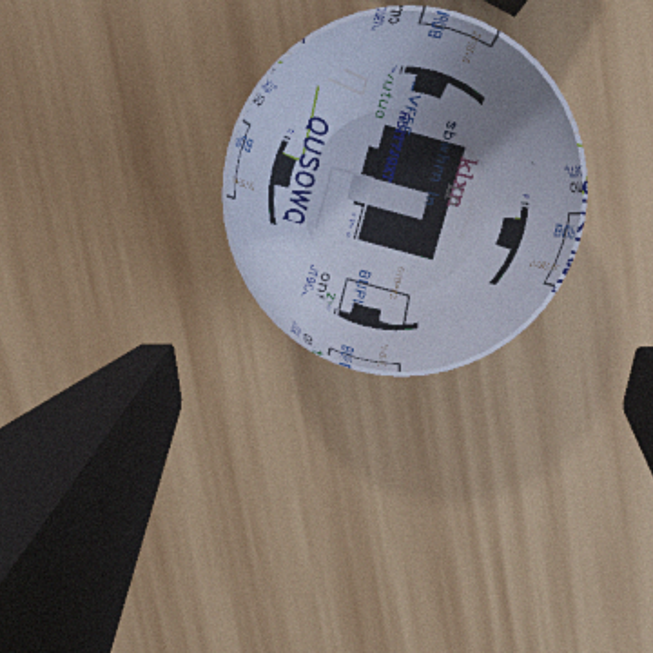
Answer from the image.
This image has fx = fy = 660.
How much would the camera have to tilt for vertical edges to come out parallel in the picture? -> 83°
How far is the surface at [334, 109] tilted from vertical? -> 46°
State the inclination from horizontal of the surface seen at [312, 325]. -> 61°
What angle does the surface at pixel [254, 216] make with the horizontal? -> 56°
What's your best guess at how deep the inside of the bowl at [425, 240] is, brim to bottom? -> 2.7 centimeters
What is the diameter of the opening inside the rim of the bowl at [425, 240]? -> 9.3 centimeters
